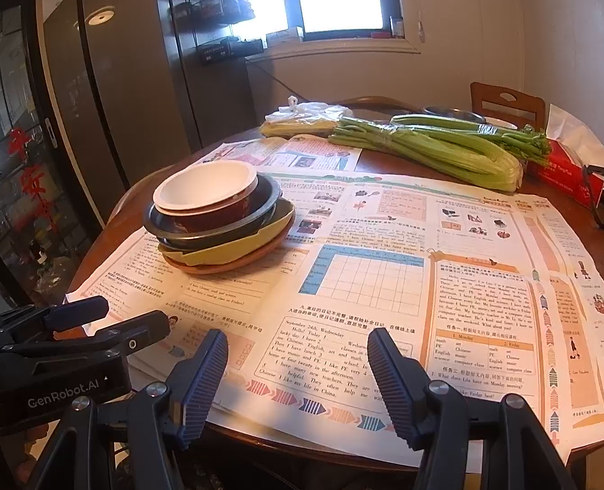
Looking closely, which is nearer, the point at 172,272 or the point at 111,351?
the point at 111,351

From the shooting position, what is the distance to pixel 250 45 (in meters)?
1.004

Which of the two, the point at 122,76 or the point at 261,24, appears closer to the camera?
the point at 122,76

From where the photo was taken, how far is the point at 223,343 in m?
0.111

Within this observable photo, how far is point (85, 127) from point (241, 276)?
142.5 centimetres

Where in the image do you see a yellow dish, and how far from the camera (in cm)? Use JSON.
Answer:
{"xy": [249, 246], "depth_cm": 24.0}

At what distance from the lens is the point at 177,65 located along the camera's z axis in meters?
0.799

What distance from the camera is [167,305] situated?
250 mm

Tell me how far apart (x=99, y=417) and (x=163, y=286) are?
23.1 centimetres

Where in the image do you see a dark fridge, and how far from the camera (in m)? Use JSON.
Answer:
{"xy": [131, 81], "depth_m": 0.815}

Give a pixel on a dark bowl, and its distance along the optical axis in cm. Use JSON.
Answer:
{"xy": [213, 234], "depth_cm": 22.0}

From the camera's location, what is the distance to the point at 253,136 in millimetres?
711

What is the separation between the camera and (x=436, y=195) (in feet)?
1.174

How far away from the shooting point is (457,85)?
1.100m

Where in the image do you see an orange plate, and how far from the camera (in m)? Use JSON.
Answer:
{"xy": [231, 266], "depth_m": 0.257}

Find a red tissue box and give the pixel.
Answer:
[574,172]

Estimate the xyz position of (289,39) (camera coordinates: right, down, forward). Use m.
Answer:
(-0.064, -1.103, 1.179)

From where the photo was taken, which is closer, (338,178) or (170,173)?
(338,178)

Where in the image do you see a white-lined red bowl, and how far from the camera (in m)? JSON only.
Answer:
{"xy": [206, 185], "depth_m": 0.302}

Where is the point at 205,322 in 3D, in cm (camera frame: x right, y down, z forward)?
(-8.6, 6.8, 22.8)

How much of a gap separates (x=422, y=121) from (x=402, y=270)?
45.5 cm

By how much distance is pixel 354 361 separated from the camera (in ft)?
0.606

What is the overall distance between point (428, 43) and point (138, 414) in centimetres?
159.4
